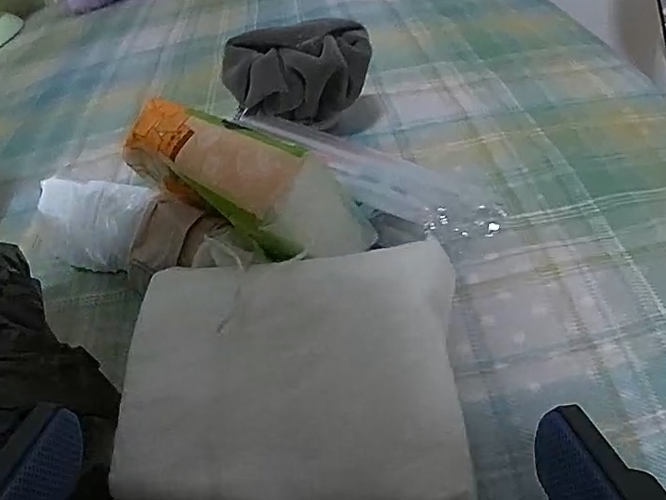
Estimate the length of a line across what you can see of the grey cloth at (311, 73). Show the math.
Actual size ≈ 5.7 cm
Opposite edges: (224, 87), (369, 64)
Apparent size = sqrt((369 - 224)^2 + (87 - 64)^2) = 147 px
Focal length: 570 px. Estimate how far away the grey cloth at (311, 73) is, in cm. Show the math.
Distance from the camera = focal length * actual size / apparent size = 570 * 5.7 / 147 = 22.1 cm
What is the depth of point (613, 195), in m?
0.187
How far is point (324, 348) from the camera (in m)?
0.124
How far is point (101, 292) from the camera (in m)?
0.198
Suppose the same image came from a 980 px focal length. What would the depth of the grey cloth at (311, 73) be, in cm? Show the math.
Distance from the camera = focal length * actual size / apparent size = 980 * 5.7 / 147 = 38.0 cm
